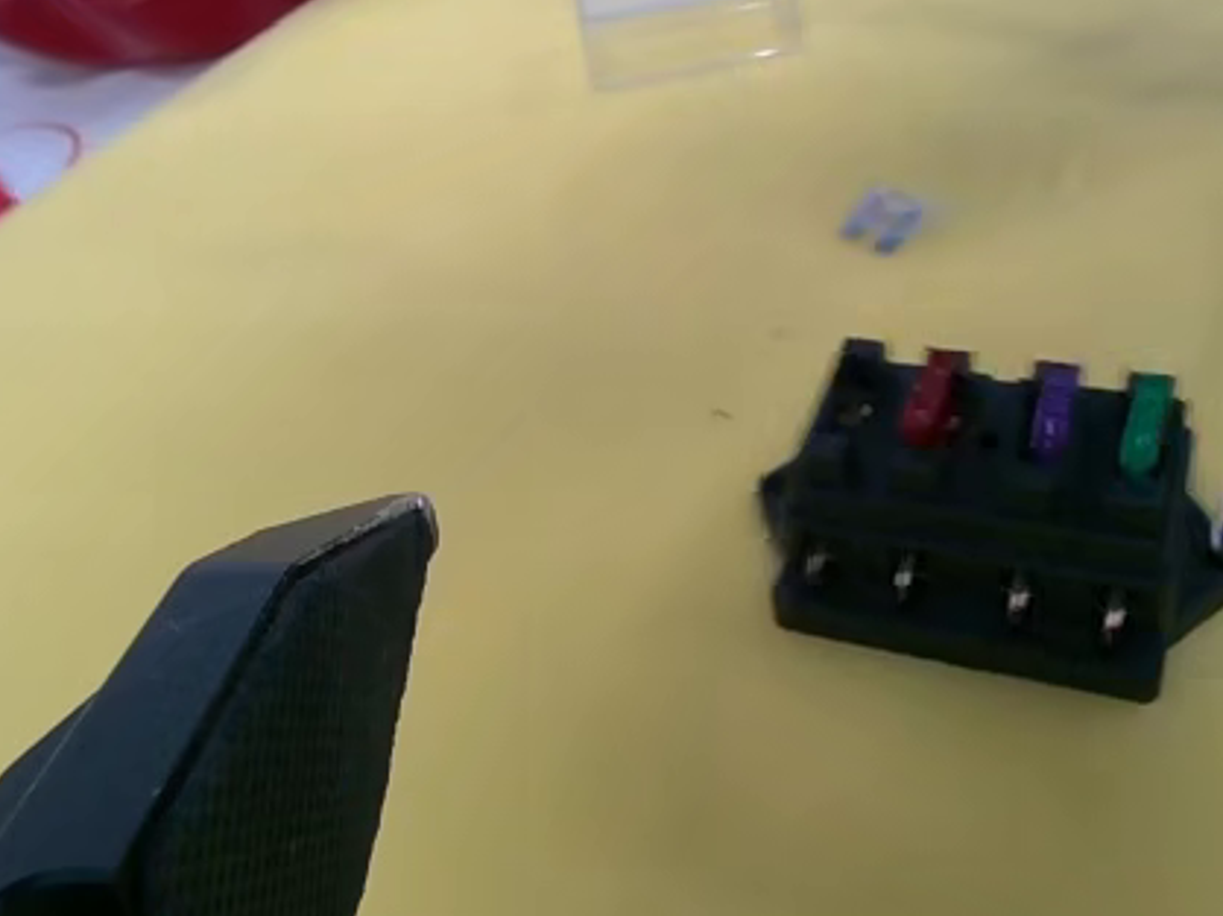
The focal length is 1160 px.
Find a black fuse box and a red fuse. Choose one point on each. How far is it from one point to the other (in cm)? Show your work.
Black fuse box: at (972, 519), depth ≈ 17.7 cm
Red fuse: at (928, 422), depth ≈ 18.3 cm
Gap in the image plane ≈ 1.6 cm
Depth gap = 18.3 - 17.7 = 0.6 cm
Distance = sqrt(gap in the image plane^2 + depth gap^2) = sqrt(1.6^2 + 0.6^2) = 1.7 cm
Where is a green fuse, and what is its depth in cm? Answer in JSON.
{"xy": [1148, 387], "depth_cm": 17.9}
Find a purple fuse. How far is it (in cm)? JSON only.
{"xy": [1057, 378], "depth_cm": 18.3}
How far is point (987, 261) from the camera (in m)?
0.26
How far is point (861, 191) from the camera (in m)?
0.29
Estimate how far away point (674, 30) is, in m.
0.37
